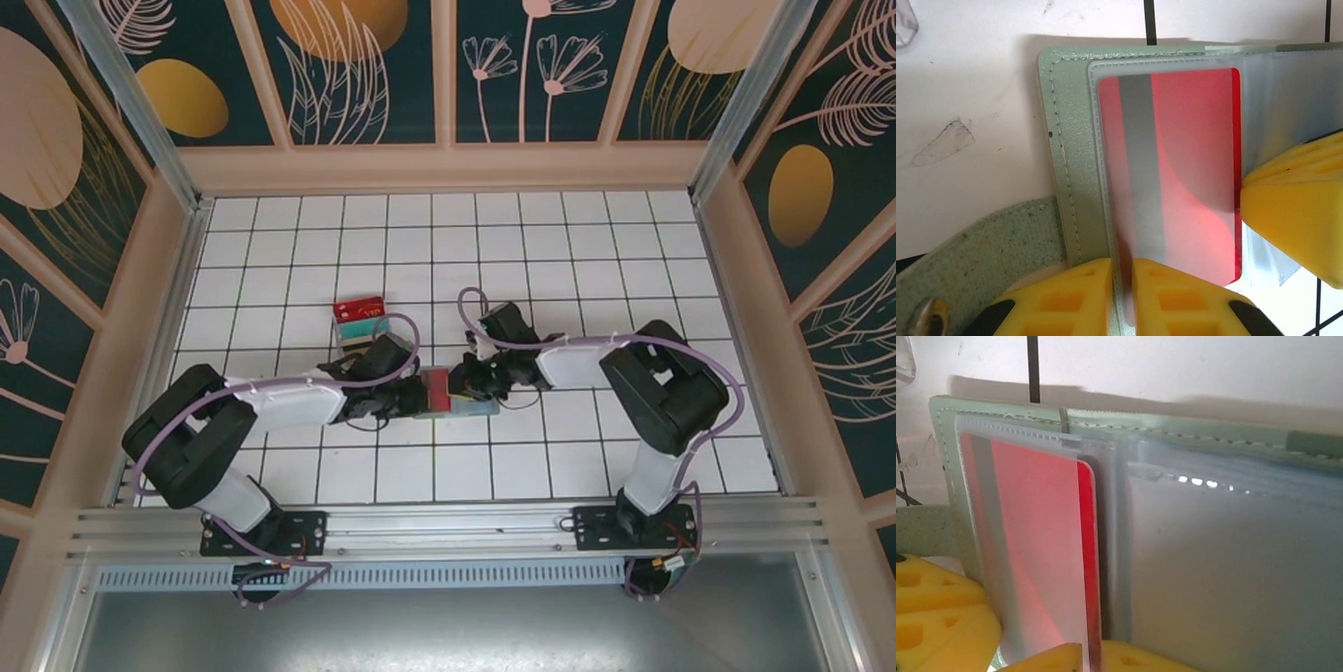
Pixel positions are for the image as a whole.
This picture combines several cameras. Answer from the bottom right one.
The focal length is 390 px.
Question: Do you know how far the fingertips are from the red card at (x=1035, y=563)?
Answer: Roughly 1.2 inches.

